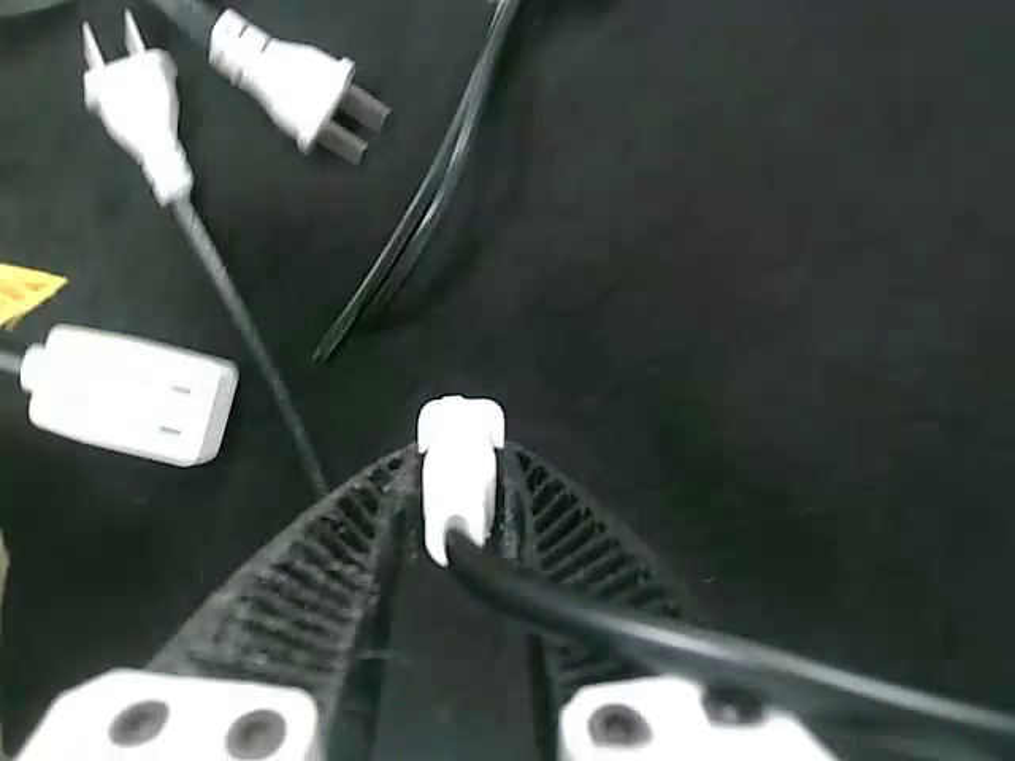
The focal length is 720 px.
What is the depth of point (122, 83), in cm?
20.7
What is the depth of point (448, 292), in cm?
21.8
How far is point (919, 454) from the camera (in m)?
0.220
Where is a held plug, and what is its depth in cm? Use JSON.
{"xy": [455, 508], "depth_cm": 12.0}
